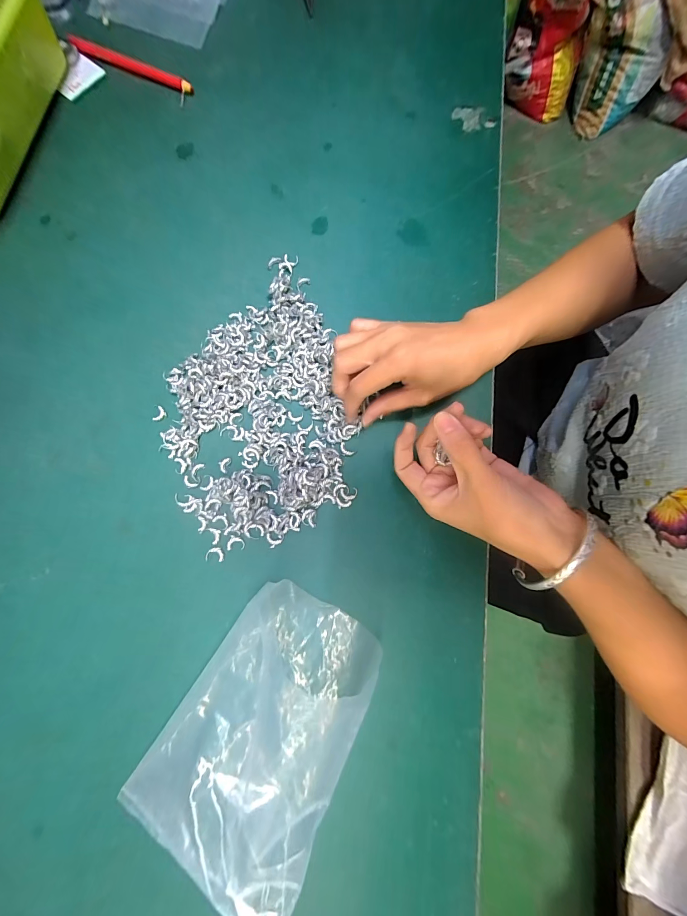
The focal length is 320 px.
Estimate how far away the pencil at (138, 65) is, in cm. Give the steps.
Edges: (68, 41), (194, 91)
Real size parallel to the image plane ≈ 15.4 cm
Size in the image = √((194 - 68)² + (91 - 41)²) = 136 px
Depth = focal length × real size / size in the image = 320 × 15.4 / 136 = 36.2 cm
